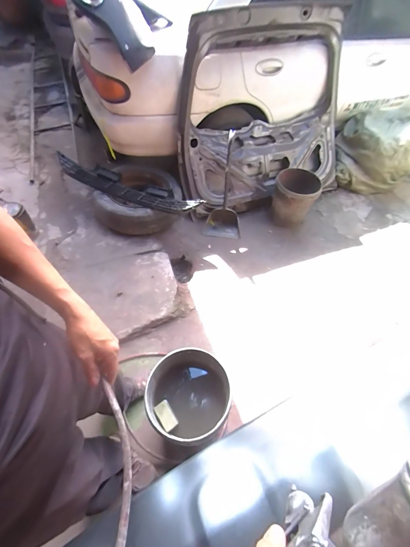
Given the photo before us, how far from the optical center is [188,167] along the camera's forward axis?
5.681 feet

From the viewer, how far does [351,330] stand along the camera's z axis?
144.8 centimetres

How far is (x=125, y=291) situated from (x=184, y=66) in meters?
1.308

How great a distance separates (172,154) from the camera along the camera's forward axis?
1738 mm

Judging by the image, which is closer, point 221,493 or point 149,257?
point 221,493

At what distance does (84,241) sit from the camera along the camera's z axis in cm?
161.4

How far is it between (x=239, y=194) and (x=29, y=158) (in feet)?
5.662

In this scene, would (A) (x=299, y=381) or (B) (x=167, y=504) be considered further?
(A) (x=299, y=381)

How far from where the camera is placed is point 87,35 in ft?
4.497

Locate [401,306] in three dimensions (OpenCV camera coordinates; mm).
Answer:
(1422, 239, 1849)

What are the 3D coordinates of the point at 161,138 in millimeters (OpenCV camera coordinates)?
(-284, -885, 1679)

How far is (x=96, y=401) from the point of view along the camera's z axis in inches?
24.74

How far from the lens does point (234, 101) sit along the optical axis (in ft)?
5.226

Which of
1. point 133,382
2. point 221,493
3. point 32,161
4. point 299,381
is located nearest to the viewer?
point 221,493

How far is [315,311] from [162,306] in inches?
37.23

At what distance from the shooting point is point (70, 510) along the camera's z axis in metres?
0.523

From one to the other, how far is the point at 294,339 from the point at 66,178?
1997 millimetres

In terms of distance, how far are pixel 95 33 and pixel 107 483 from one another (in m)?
2.000

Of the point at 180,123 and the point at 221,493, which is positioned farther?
the point at 180,123

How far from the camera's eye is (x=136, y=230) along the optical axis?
1613 mm

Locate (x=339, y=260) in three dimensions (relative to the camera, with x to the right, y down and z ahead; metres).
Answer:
(0.941, -0.093, 1.785)

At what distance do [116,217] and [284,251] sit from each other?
1129 millimetres

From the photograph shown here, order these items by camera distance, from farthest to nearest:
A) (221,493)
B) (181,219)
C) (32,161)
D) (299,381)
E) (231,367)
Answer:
(32,161) > (181,219) > (231,367) > (299,381) > (221,493)
